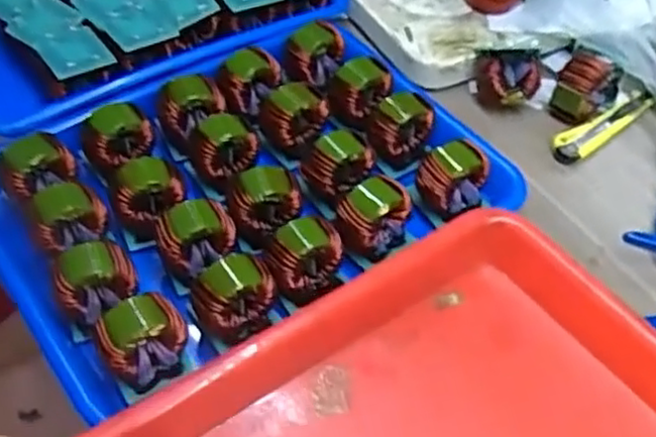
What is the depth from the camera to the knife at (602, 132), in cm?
55.3
